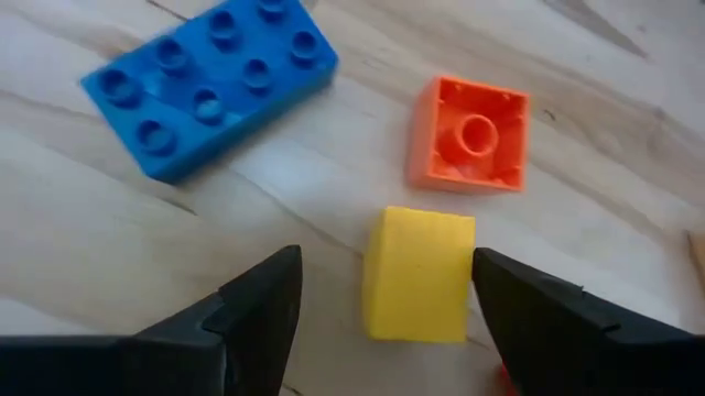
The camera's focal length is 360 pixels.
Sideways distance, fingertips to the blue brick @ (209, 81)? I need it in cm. 5.3cm to the left
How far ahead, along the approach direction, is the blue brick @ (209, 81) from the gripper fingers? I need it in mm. 9mm
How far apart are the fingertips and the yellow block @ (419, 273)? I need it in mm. 8mm
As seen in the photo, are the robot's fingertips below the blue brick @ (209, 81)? yes
